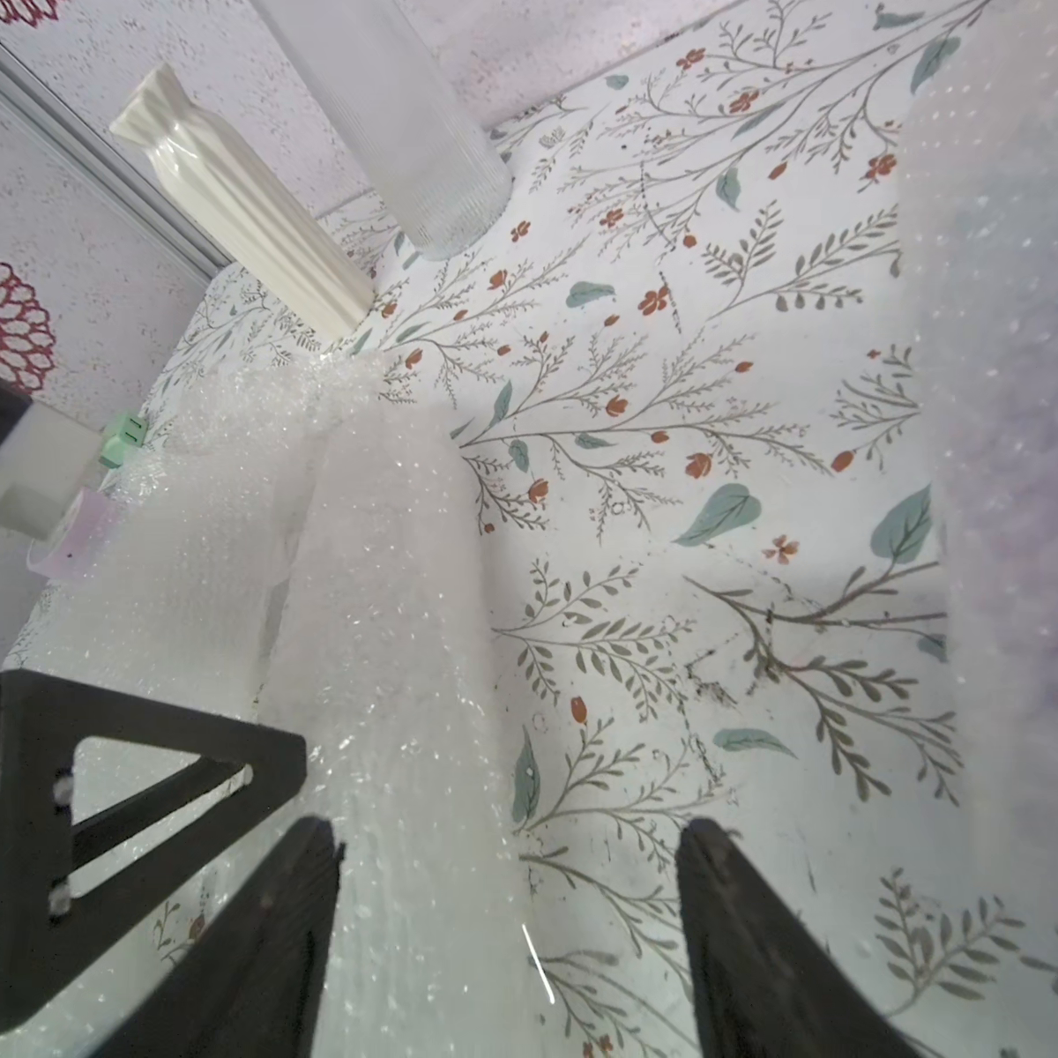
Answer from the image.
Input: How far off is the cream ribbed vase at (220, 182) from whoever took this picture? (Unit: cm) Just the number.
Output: 38.2
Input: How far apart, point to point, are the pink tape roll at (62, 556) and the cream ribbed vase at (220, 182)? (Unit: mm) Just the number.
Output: 356
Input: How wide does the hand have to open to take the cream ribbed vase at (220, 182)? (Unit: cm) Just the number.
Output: 5.7
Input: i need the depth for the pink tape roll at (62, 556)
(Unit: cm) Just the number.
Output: 53.7
